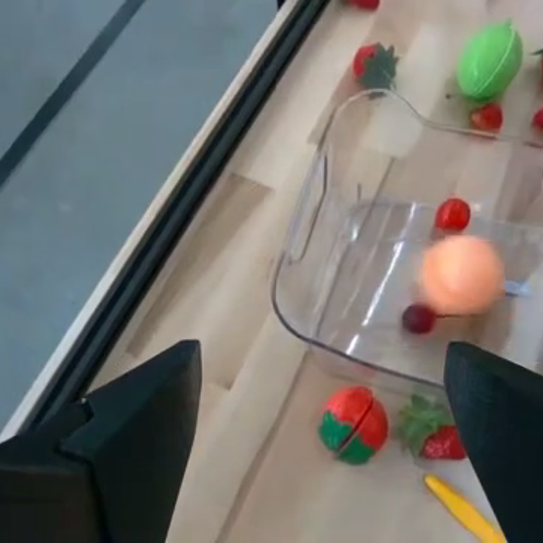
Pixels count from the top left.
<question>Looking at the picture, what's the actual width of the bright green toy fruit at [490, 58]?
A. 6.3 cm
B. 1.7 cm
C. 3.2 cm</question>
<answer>A. 6.3 cm</answer>
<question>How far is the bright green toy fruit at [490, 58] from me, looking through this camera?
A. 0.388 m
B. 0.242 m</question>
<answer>A. 0.388 m</answer>
